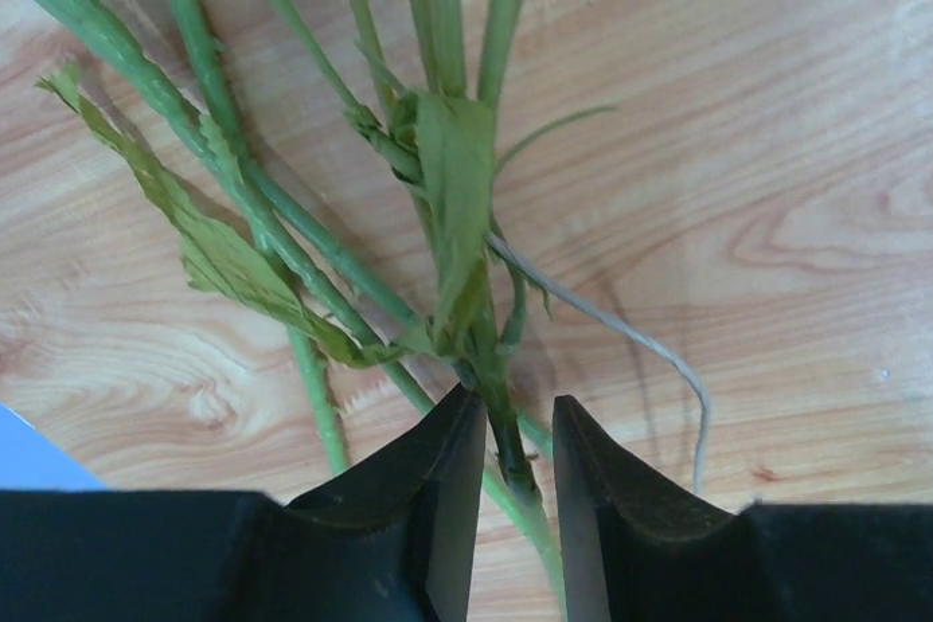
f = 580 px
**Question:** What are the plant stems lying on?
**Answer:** The stems are lying on a surface with a wood-grain pattern.

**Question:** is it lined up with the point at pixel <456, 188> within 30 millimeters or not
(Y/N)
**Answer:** N

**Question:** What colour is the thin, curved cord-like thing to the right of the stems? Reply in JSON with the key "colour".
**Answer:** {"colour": "grey"}

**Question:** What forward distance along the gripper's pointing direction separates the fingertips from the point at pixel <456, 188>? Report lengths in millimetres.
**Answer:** About 9 millimeters, forward only.

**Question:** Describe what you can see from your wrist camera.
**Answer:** Several green plant stems, some with wilted leaves, lie across a light surface with a wood-grain pattern. My two dark gripper fingers reach in from the bottom of the view, on either side of one of the stems. A thin grey cord or wire curves off to the right, and a bit of something blue shows at the left edge.

